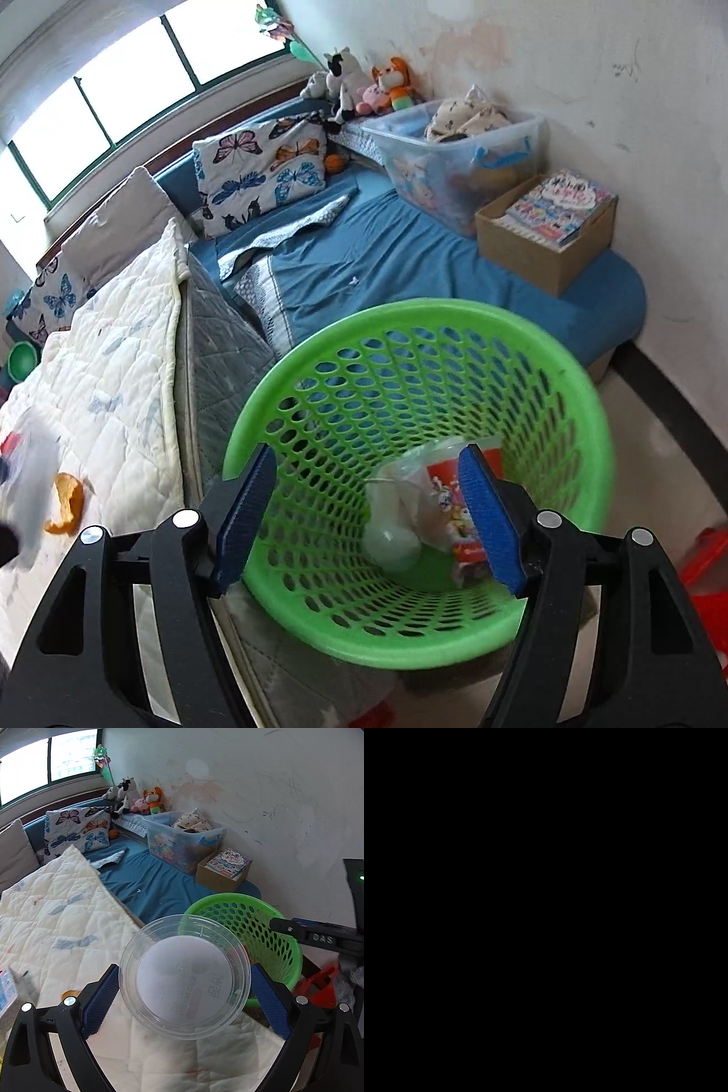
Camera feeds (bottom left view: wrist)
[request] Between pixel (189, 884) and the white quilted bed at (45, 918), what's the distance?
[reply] 68.5 cm.
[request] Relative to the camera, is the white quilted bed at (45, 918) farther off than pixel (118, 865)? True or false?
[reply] False.
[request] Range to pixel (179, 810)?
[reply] 108.1 cm.
